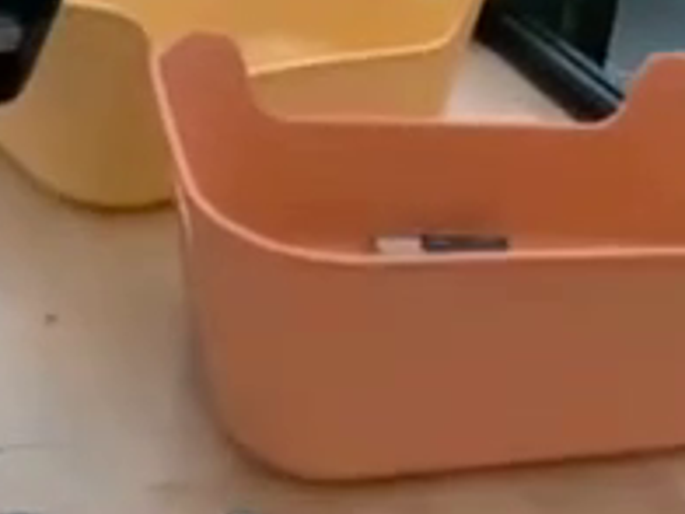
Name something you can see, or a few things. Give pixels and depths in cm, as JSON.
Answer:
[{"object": "orange bin", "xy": [525, 263], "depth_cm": 26.2}]

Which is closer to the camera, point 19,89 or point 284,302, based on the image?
point 284,302

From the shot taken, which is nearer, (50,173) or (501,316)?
(501,316)

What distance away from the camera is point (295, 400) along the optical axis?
284 mm

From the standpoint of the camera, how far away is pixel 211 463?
310 millimetres

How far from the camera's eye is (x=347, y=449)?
0.962ft

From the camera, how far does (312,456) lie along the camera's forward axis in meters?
0.295

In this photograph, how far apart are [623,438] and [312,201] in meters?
0.135

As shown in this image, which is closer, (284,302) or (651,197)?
(284,302)

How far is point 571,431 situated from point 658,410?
0.026 meters

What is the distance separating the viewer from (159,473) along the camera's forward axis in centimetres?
30.6

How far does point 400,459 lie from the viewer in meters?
0.299

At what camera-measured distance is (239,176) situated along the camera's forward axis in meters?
0.377

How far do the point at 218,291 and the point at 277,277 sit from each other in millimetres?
24

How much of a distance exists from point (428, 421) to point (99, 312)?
125 millimetres

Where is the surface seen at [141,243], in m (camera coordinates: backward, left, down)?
(-0.407, 0.067, -0.003)

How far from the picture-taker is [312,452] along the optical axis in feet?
0.966

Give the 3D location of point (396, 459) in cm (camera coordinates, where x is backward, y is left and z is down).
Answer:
(-29.9, -1.5, 5.4)
